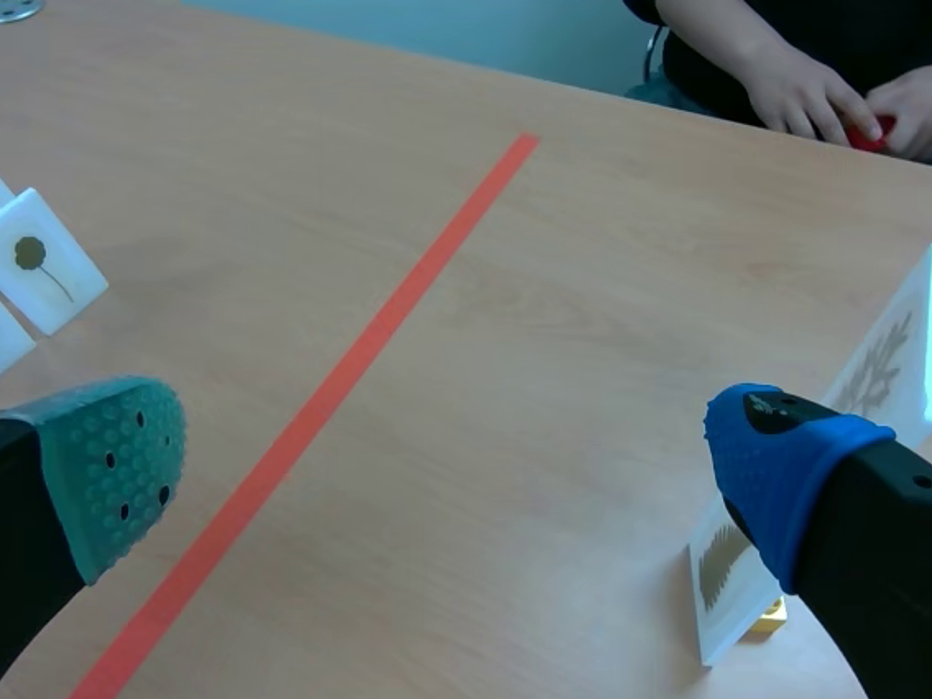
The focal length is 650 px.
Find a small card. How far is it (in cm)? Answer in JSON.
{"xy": [27, 254], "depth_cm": 40.9}
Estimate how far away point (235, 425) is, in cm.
39.7
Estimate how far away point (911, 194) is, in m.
0.529
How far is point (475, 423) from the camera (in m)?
0.398
